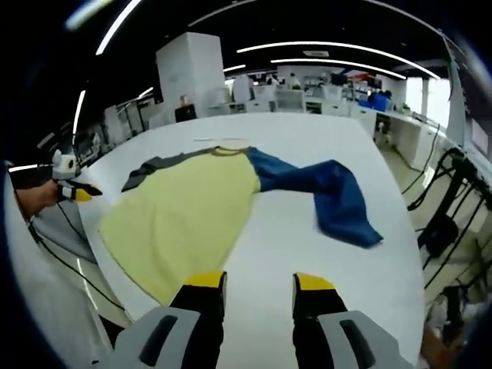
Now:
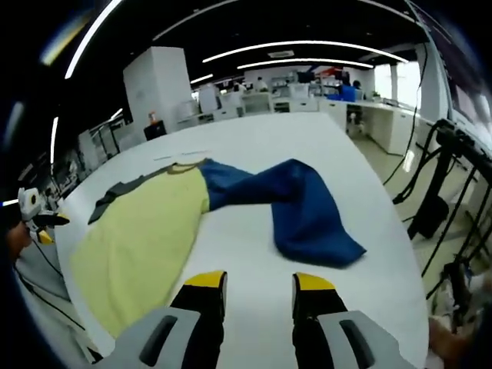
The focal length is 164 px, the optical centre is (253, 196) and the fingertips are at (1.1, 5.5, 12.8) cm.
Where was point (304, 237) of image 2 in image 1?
[340, 221]
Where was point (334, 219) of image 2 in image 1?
[361, 211]
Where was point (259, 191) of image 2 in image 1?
[304, 181]
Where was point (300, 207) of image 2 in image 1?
[338, 198]
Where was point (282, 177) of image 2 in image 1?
[324, 173]
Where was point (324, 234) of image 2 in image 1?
[354, 221]
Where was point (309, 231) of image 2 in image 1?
[344, 217]
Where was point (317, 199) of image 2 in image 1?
[351, 194]
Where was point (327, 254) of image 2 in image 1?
[355, 236]
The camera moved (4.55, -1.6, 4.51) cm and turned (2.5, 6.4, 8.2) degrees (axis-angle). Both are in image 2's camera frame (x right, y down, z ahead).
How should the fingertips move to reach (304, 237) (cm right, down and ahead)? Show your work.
Same point in image 1: (340, 221)
Lens distortion: large, but it has little effect on this depth
Without the rotation = (340, 221) rotated by (-2.5, -6.4, -8.2) degrees = (321, 216)
Parallax in y = 216 - 237 = -21 px
Pixels from centre = 216 - 196 = 20 px
Depth = (focal length * move down - pixels from centre * move ahead) / parallax = (164 * (-1.6) - 20 * 4.51) / (-21) = (-262.4 - 90.2) / (-21) = -352.6 / (-21) = 16.8 cm
Right of the camera ~ 5.6 cm
Down from the camera ~ 4.5 cm
From the fingertips = (right, down, depth) - fingertips = (5.6, 4.5, 16.8) - (1.1, 5.5, 12.8) = (4.5, -1.0, 4.0) cm
Would closing now pinch that exact spot? no
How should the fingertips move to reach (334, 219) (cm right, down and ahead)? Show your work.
Same point in image 1: (361, 211)
Lens distortion: too large to triangulate
Depth ~ 17.2 cm
Right of the camera ~ 9.3 cm
Down from the camera ~ 2.7 cm
From the fingertips = (right, down, depth) - fingertips = (9.3, 2.7, 17.2) - (1.1, 5.5, 12.8) = (8.2, -2.8, 4.4) cm
Would closing now pinch that exact spot? no
